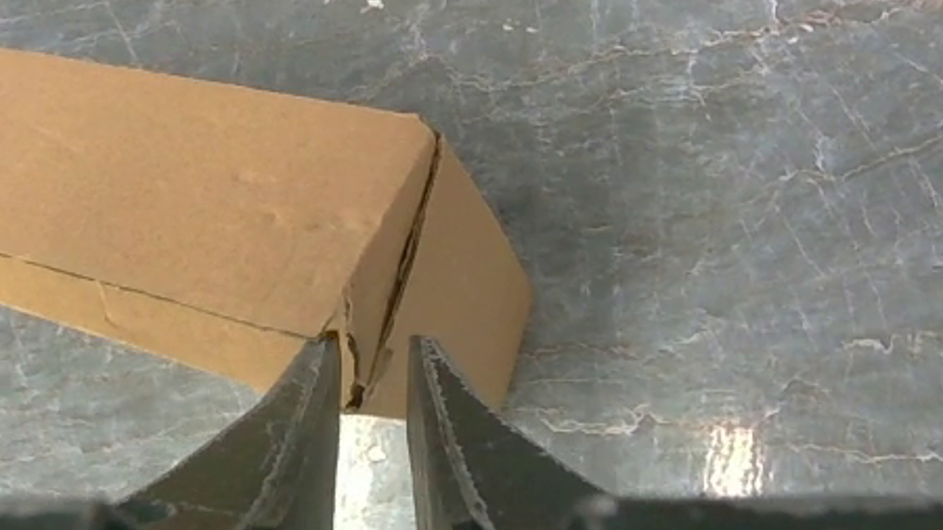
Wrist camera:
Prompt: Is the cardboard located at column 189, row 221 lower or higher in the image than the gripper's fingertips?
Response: higher

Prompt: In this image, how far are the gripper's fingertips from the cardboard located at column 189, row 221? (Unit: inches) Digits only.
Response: 2.1

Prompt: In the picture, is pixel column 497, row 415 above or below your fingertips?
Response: below

